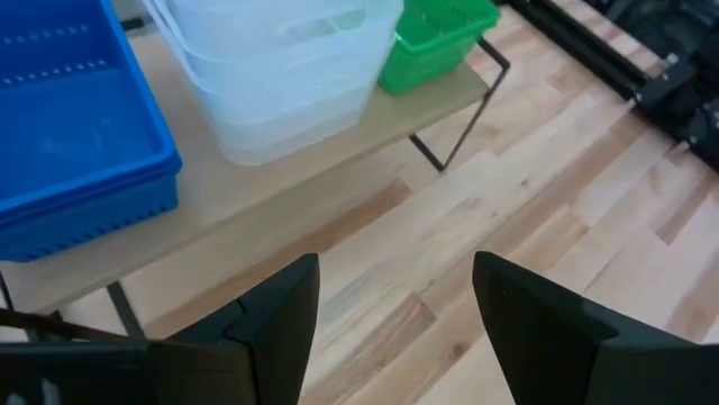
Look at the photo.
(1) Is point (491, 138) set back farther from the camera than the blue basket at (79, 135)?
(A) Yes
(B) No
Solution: A
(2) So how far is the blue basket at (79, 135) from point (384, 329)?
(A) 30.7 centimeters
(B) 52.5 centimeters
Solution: A
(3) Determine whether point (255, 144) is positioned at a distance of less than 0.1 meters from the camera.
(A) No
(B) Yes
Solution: A
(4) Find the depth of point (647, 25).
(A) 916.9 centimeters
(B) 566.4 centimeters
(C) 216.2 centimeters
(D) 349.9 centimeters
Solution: C
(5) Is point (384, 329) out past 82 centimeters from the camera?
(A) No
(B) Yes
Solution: A
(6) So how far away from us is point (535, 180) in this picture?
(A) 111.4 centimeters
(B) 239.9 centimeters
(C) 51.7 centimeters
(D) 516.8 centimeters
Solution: C
